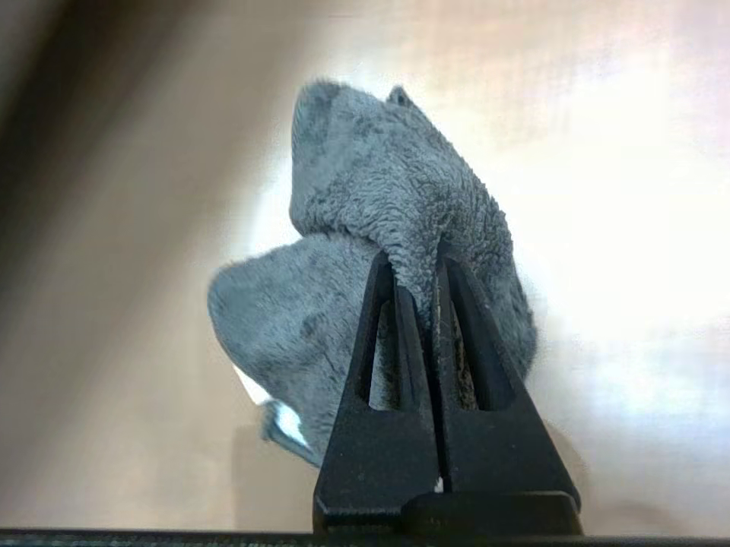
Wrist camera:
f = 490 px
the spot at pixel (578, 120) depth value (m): 0.173
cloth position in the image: (378, 190)
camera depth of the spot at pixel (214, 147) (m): 0.202
